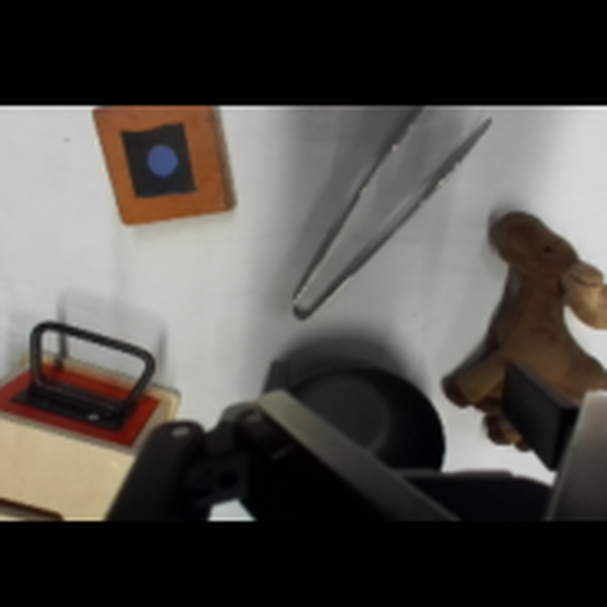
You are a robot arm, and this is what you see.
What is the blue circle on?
A black patch on the orange block
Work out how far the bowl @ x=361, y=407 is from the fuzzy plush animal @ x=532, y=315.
18.8 centimeters
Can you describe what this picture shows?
A robot gripper reaches over a white surface holding metal tongs, a dark bowl, a brown toy animal, an orange wooden block with a blue dot, and a pale wooden item with a black handle.
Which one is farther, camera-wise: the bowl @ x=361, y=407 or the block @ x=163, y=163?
The bowl
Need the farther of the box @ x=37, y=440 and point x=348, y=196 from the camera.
Point x=348, y=196
